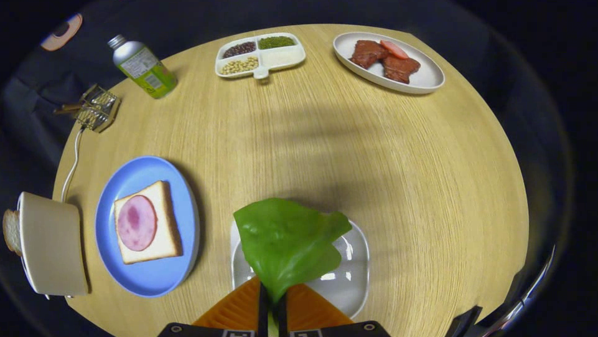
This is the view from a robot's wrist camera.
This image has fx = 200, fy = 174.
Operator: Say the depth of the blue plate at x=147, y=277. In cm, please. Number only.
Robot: 17.0
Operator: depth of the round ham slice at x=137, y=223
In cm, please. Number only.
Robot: 18.4
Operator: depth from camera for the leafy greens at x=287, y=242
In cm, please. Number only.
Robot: 12.8
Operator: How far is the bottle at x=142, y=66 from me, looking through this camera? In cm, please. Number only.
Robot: 22.3
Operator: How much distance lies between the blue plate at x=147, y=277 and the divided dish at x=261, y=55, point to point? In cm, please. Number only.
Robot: 43.5
